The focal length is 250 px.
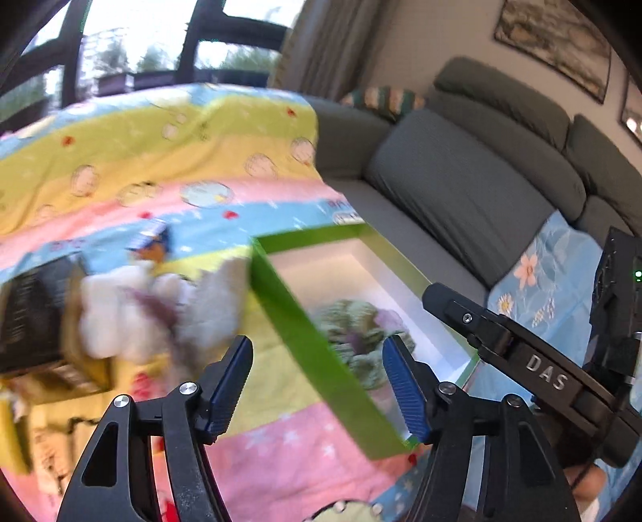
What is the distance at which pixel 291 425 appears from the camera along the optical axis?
0.671 feet

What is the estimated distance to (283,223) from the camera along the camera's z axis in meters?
0.427

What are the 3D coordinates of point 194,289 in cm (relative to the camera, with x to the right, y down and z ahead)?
(-15.4, 1.8, 28.2)

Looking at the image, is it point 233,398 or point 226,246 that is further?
point 226,246

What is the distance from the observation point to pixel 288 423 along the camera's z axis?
206mm

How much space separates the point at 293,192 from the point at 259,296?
1.021 ft

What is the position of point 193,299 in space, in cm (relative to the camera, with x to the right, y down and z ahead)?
(-14.5, 2.8, 26.1)

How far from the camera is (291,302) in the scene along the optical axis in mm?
227

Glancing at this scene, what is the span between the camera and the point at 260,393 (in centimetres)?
22.1

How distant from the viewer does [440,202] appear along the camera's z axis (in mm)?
595

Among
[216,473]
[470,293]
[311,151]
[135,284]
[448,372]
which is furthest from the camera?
[311,151]

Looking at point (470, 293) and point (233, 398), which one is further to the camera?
point (470, 293)

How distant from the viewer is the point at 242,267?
0.906 ft

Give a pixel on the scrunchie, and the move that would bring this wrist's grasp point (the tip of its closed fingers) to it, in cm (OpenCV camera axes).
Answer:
(353,333), offset (3.5, 2.3, 10.6)

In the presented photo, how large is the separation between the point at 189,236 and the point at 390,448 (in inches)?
14.66

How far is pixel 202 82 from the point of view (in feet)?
2.623

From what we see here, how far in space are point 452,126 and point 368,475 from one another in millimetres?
884

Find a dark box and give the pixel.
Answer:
(36, 313)

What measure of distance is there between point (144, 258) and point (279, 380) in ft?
0.708
